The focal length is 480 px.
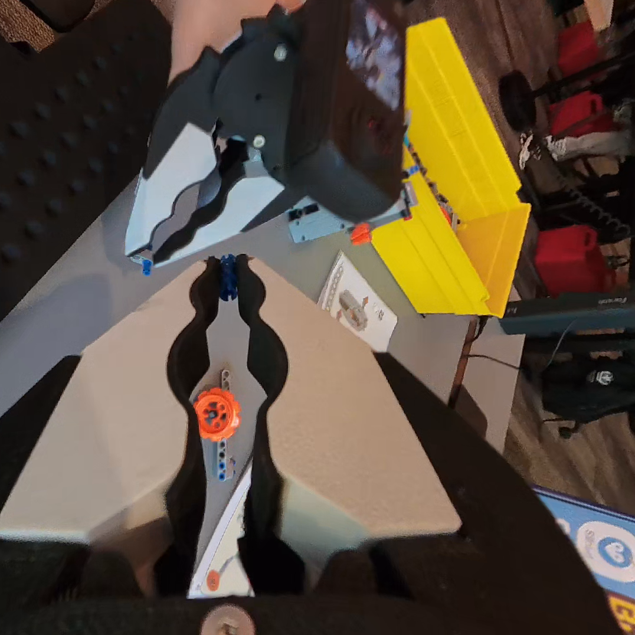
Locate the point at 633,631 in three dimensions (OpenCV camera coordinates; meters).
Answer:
(0.224, 0.230, 0.406)

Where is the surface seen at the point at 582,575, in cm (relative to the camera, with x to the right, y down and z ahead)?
(3.1, 3.2, 6.7)

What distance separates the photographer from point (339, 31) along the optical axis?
0.168 metres

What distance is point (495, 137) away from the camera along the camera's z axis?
0.647 m

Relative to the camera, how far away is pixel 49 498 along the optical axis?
0.207ft

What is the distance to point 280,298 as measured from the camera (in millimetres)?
113

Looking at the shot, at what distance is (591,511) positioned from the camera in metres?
0.459

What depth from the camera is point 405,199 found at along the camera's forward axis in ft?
1.410

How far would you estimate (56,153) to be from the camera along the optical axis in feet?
0.923

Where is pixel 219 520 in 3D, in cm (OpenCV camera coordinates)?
(-8.4, 16.2, 37.9)

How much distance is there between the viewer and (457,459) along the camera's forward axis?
0.261ft

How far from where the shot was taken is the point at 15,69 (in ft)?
0.884
